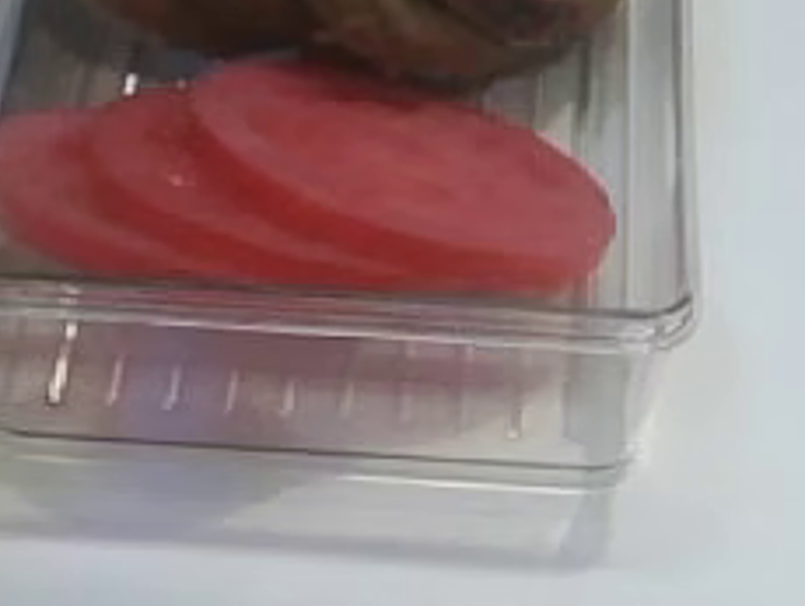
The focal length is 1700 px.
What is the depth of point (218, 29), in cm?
34.4
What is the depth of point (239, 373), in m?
0.297
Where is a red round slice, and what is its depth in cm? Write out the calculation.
Pixel: (435, 187)
Edge pixels: (195, 106), (606, 246)
Span in the image = √((606 − 195)² + (246 − 106)²) = 434 px
Physical span ≈ 8.0 cm
Depth = focal length × physical span ÷ span in the image = 1700 × 8.0 ÷ 434 = 31.3 cm
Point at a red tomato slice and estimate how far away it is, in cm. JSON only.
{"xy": [40, 176], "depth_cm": 30.0}
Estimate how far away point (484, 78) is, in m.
0.361
